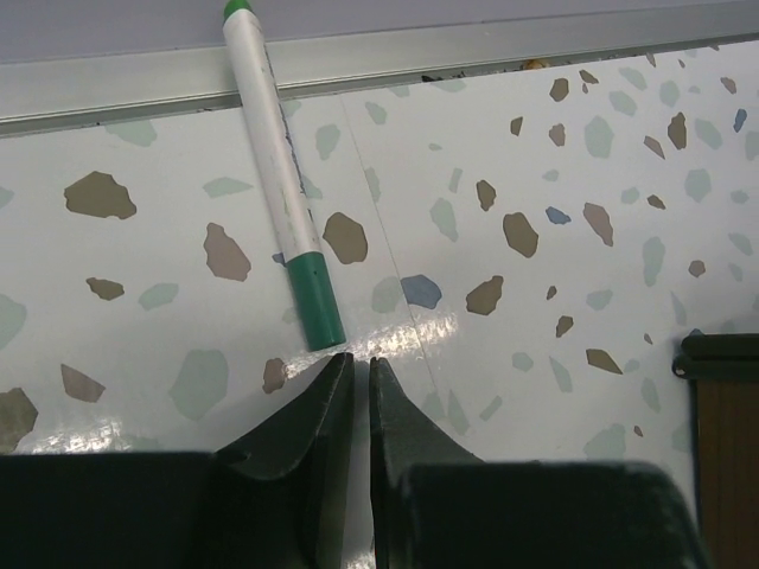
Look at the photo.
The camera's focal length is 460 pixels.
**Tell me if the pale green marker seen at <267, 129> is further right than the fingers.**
no

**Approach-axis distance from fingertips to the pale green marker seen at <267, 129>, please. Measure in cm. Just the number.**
6.0

